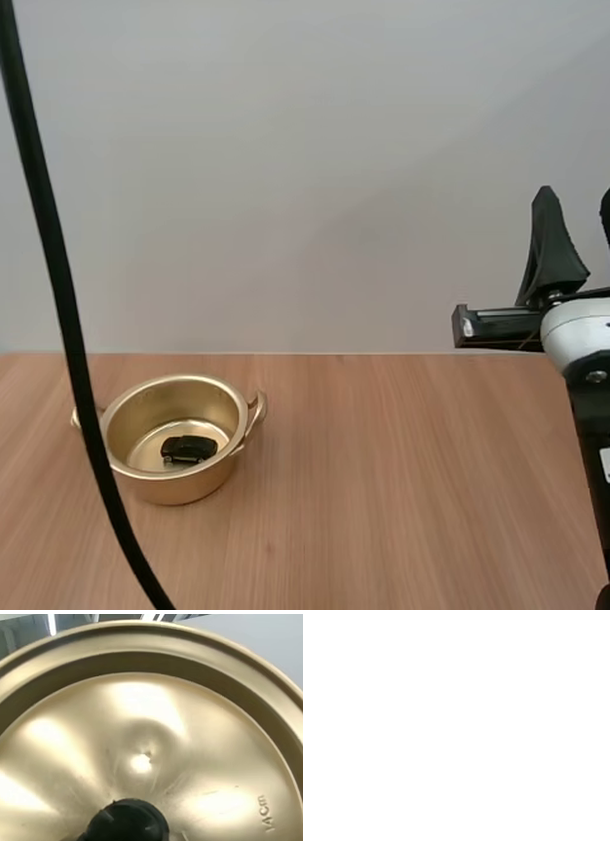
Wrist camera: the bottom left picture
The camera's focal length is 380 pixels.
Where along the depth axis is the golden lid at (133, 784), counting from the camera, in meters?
0.149 meters
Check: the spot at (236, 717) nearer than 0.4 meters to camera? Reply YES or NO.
YES
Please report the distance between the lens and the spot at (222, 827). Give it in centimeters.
14.4 centimeters
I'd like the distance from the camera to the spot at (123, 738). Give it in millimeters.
155 millimeters
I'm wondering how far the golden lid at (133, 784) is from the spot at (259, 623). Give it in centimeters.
45.5 centimeters
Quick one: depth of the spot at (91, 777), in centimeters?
15.0 centimeters
